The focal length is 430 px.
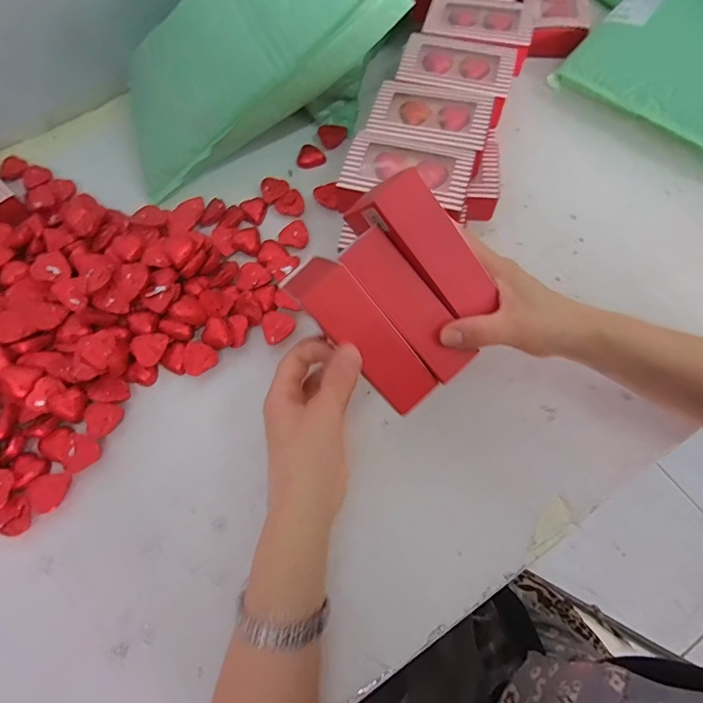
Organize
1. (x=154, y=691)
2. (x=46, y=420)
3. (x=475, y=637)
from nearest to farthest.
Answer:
(x=154, y=691) → (x=46, y=420) → (x=475, y=637)

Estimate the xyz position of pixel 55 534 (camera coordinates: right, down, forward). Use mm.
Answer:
(-245, 151, 357)

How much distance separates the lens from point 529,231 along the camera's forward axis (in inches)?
17.91

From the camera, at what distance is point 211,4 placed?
0.398m

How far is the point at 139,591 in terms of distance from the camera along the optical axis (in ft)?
1.126

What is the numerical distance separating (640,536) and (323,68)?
1.123 m

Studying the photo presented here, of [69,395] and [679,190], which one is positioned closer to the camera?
[69,395]

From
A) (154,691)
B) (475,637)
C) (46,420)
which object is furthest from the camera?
(475,637)

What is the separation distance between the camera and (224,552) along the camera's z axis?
356 millimetres

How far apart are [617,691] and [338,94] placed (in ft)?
1.878

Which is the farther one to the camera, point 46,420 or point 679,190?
point 679,190

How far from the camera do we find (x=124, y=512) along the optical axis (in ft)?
1.189

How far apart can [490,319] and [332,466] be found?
145 mm

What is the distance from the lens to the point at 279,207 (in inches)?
18.45

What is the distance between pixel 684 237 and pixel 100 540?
60.8cm

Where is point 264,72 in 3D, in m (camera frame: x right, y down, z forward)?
(-0.085, -0.273, 0.421)

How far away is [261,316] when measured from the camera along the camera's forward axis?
417mm

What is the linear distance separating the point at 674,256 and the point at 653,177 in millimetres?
104

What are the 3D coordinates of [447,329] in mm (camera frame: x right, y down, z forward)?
(64, -15, 288)

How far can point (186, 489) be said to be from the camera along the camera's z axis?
0.371 meters

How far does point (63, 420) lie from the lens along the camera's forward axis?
38.3 cm

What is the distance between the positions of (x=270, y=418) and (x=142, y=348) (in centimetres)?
17.8

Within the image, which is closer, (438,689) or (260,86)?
(438,689)
